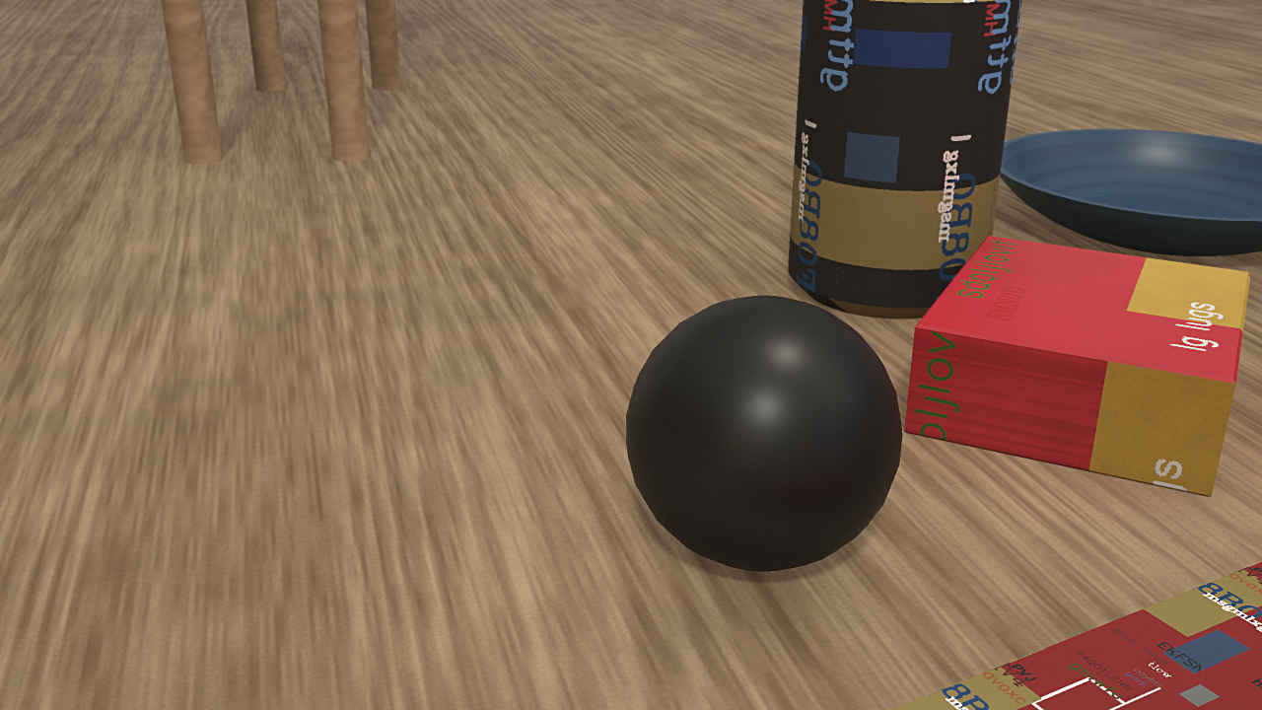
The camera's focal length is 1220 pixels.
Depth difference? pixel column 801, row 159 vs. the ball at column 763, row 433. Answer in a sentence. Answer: Compared with the ball at column 763, row 433, pixel column 801, row 159 is farther from the lens by 6.4 inches.
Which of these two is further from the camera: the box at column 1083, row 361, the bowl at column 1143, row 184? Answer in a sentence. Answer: Of the box at column 1083, row 361 and the bowl at column 1143, row 184, the camera is farther from the bowl.
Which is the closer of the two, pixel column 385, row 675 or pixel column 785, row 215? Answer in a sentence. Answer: From the camera's viewpoint, the closer of pixel column 385, row 675 and pixel column 785, row 215 is pixel column 385, row 675.
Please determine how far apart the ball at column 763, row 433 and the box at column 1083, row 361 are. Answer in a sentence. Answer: Taking depth into account, the ball at column 763, row 433 and the box at column 1083, row 361 are 4.1 inches apart.
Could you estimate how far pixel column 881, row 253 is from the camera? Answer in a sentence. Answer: From the look of it, pixel column 881, row 253 is 14.8 inches from the camera.
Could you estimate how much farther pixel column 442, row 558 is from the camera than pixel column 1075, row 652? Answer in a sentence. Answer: Pixel column 442, row 558 is farther from the camera than pixel column 1075, row 652 by 1.7 inches.
